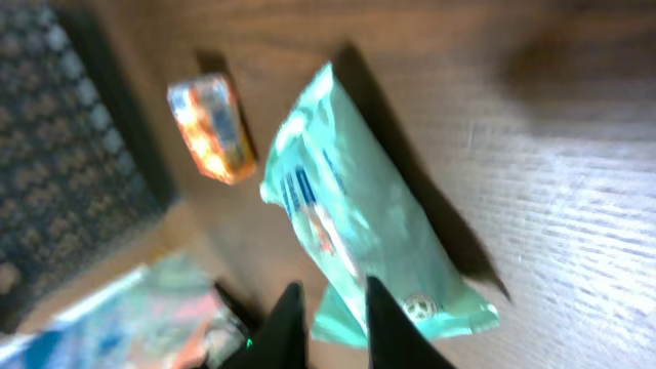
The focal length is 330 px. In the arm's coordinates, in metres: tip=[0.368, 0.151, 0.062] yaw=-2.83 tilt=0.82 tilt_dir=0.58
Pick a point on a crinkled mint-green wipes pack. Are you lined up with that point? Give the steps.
Crinkled mint-green wipes pack: at (333, 182)
Spot straight below the gripper: (451, 197)
Offset right in the picture ≈ -0.036 m
Offset up in the picture ≈ 0.005 m
Picture right, in the arm's axes = (cos(yaw), sin(yaw)) = (cos(-2.83), sin(-2.83)) = (-0.952, -0.307)
Picture up, in the arm's axes = (-sin(yaw), cos(yaw)) = (0.307, -0.952)
Move = offset right * picture right + offset up * picture up = -0.036 * (-0.952, -0.307) + 0.005 * (0.307, -0.952) = (0.036, 0.006) m
New position = tip + move = (0.368, 0.151) + (0.036, 0.006) = (0.404, 0.157) m
Length of the move = sqrt(0.036^2 + 0.006^2) = 0.036 m
Lined up (within 0.02 m)? 0.036 >= 0.02, so no
